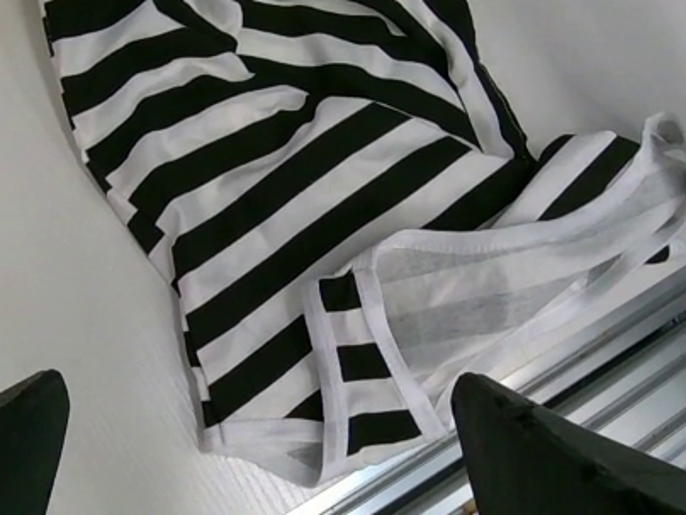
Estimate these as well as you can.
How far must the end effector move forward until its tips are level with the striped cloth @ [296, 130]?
0.241 meters from the fingertips.
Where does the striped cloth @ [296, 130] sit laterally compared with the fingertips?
0.013 meters right or so.
